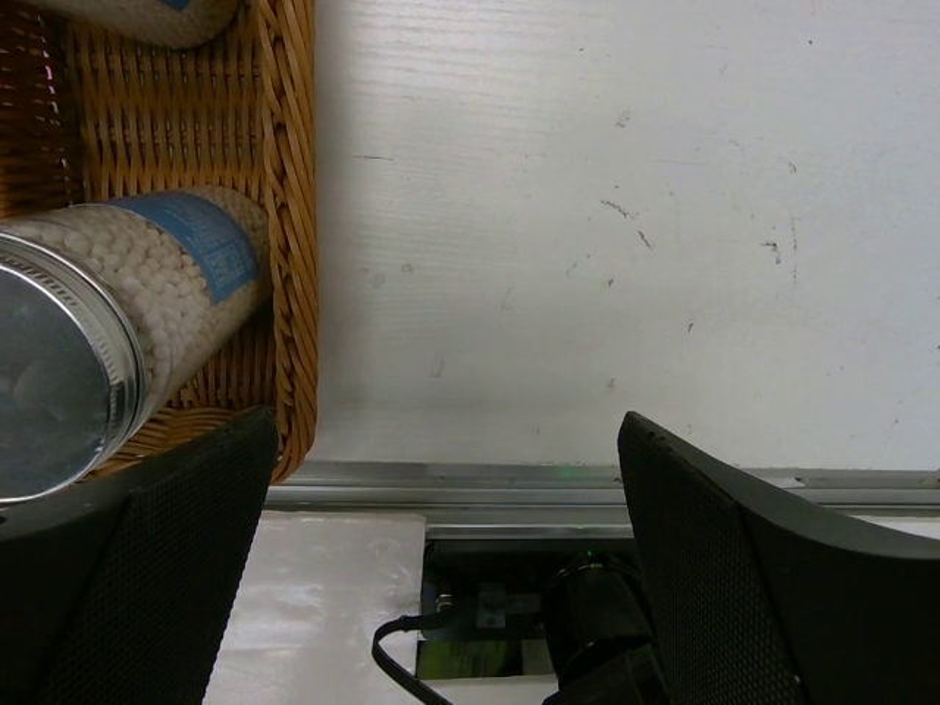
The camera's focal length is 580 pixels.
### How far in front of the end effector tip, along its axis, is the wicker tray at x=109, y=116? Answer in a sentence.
I'd say 14.3 centimetres.

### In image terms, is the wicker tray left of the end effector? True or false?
true

